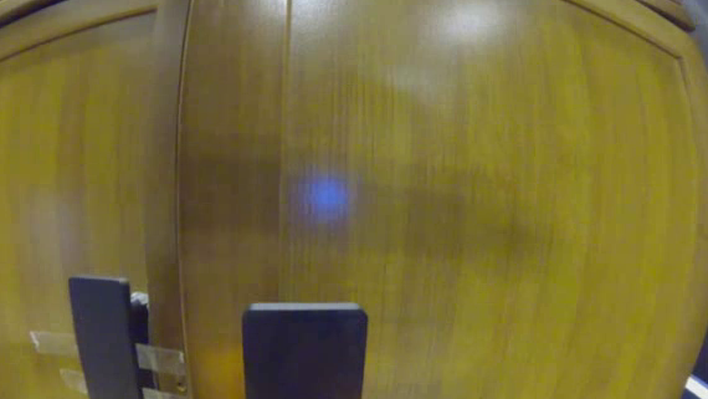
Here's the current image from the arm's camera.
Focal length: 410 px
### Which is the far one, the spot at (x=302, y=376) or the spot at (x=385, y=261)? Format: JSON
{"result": "spot at (x=385, y=261)"}

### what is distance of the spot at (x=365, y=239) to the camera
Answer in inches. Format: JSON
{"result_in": 6.1}

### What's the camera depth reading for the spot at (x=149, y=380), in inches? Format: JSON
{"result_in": 5.8}

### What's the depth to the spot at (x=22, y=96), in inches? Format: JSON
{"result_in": 6.3}

